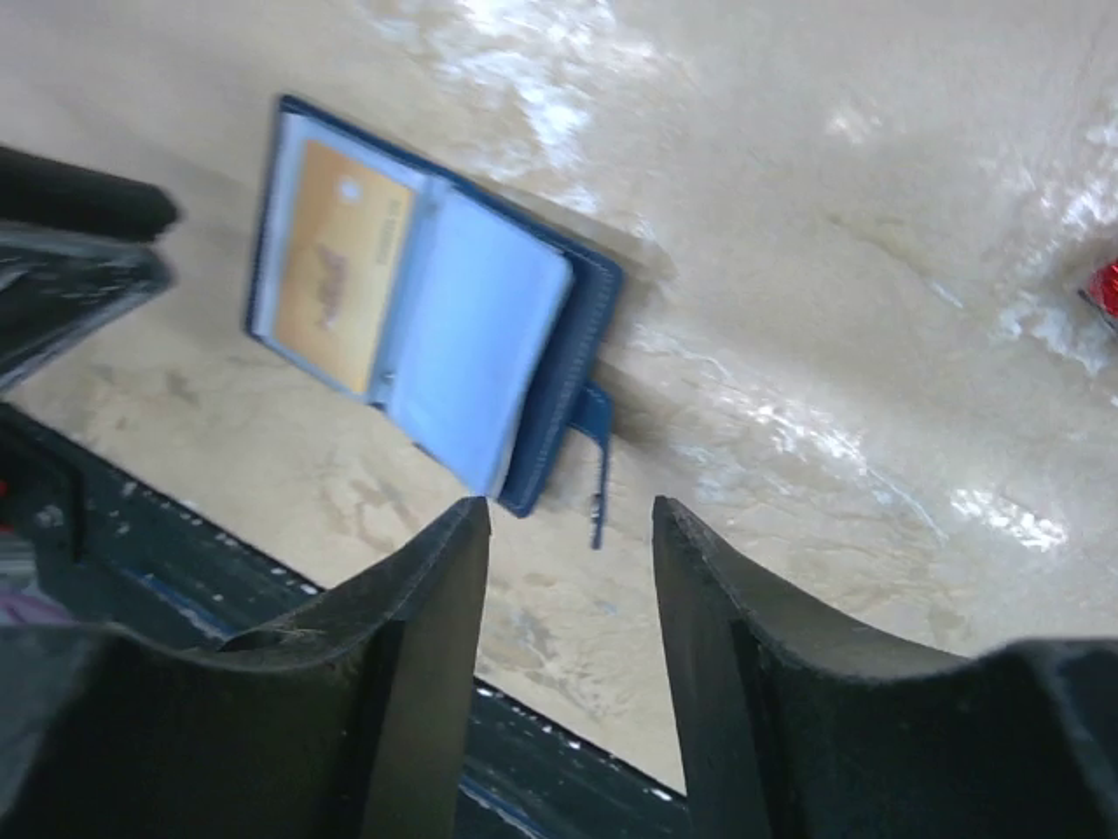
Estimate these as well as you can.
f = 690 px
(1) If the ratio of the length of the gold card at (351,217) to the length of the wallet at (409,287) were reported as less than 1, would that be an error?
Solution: No.
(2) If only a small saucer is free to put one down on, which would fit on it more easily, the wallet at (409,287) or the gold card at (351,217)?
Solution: The gold card.
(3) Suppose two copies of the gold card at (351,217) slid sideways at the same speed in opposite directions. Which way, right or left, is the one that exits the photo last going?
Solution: Right.
